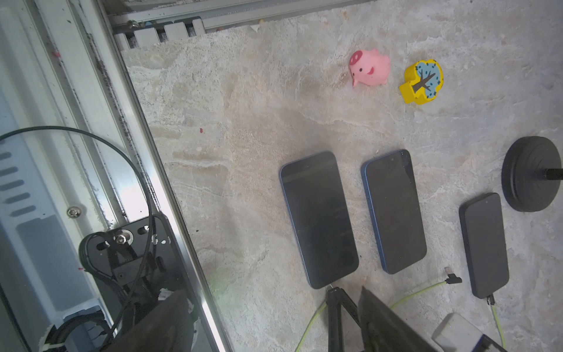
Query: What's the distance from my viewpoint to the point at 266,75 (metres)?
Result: 0.212 m
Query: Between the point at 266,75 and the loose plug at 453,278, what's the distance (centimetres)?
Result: 35.4 cm
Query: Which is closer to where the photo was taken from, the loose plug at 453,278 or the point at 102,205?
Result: the point at 102,205
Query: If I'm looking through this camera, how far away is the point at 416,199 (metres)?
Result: 0.254 m
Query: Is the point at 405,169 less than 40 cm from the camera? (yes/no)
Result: yes
